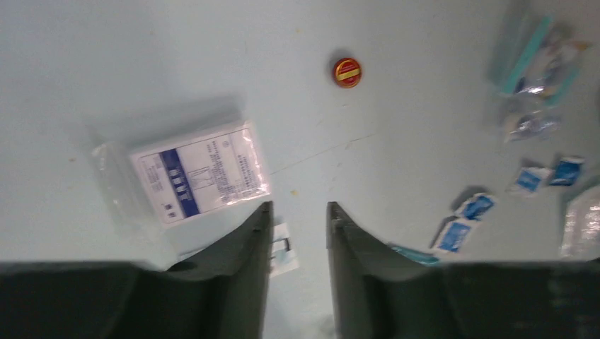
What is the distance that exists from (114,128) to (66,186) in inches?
2.43

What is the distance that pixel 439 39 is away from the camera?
11.24 inches

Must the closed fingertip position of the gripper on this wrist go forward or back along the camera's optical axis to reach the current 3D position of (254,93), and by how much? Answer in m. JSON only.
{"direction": "forward", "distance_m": 0.106}

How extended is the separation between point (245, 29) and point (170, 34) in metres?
0.06

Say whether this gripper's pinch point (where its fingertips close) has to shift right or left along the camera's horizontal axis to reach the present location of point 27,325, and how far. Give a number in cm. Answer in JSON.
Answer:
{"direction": "left", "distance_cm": 2.5}

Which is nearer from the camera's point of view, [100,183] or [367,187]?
[100,183]

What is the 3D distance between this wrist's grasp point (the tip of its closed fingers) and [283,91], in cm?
14.2

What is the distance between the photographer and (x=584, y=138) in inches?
15.03

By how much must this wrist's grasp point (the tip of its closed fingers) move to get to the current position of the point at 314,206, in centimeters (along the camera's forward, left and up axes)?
(15.7, -1.4, -1.8)

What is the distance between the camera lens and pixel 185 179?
0.861 ft

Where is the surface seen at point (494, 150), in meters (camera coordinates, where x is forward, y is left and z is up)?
(0.348, -0.222, 0.022)

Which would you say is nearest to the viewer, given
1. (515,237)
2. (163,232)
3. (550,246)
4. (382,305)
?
(382,305)

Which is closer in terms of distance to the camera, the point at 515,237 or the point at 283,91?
the point at 283,91

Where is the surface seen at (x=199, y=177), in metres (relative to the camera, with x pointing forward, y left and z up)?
(0.265, 0.089, -0.007)

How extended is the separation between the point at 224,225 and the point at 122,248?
90mm

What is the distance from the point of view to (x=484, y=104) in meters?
0.32

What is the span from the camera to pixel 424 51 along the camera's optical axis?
0.28m

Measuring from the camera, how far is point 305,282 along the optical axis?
0.33 metres

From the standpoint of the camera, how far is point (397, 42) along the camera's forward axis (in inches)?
10.81

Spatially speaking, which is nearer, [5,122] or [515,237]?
[5,122]

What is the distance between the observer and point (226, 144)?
0.26 m

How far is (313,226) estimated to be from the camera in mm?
313

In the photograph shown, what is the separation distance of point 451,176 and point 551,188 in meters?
0.17

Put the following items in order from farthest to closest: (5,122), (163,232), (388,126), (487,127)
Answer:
(487,127) → (388,126) → (163,232) → (5,122)

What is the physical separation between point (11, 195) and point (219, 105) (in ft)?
0.56

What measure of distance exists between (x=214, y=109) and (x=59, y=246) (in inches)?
6.83

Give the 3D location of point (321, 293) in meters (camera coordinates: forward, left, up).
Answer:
(0.345, -0.022, -0.140)
